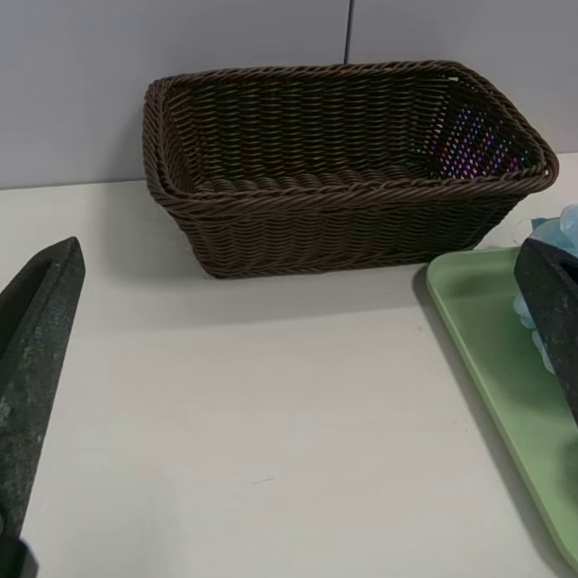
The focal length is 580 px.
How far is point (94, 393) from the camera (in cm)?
38.9
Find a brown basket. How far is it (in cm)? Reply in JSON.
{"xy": [330, 167], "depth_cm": 57.6}
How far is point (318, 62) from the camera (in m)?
0.53
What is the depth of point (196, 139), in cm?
53.6
